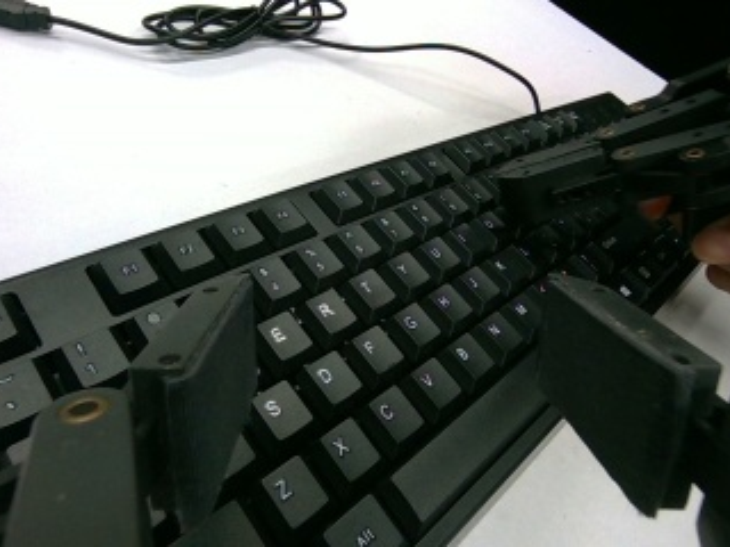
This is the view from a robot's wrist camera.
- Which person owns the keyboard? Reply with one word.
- Unknown
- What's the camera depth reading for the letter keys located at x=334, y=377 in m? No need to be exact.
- ~0.15 meters
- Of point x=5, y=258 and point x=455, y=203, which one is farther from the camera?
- point x=455, y=203
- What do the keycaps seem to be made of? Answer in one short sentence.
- They seem to be made of plastic.
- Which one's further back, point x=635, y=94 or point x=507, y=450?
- point x=635, y=94
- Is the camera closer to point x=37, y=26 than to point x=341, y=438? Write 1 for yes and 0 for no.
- 0
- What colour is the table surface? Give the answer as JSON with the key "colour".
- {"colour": "white"}
